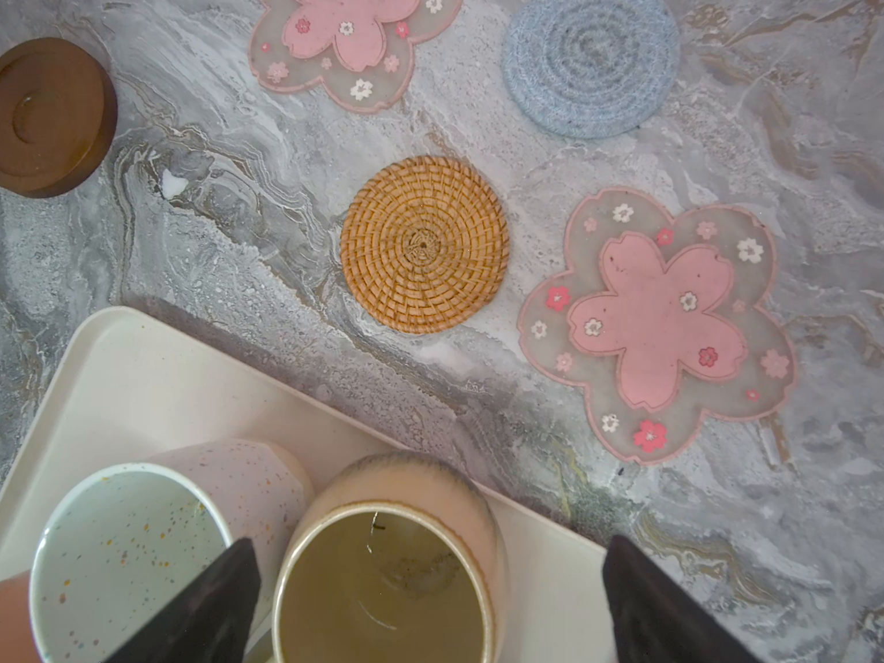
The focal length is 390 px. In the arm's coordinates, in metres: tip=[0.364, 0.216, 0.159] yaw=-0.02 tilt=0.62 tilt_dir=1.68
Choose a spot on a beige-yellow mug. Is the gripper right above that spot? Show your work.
Beige-yellow mug: at (380, 605)
Going straight down, the gripper lands at: (437, 501)
Gap right in the picture ≈ -0.035 m
Gap up in the picture ≈ -0.062 m
Picture right, in the arm's axes = (cos(yaw), sin(yaw)) = (cos(-0.02), sin(-0.02)) = (1.000, -0.020)
Picture up, in the arm's axes = (-sin(yaw), cos(yaw)) = (0.020, 1.000)
Move = gap right * picture right + gap up * picture up = -0.035 * (1.000, -0.020) + (-0.062) * (0.020, 1.000) = (-0.036, -0.061) m
New position = tip + move = (0.364, 0.216) + (-0.036, -0.061) = (0.328, 0.155) m
Length of the move = sqrt((-0.036)^2 + (-0.061)^2) = 0.071 m
Lined up (within 0.02 m)? 0.071 >= 0.02, so no
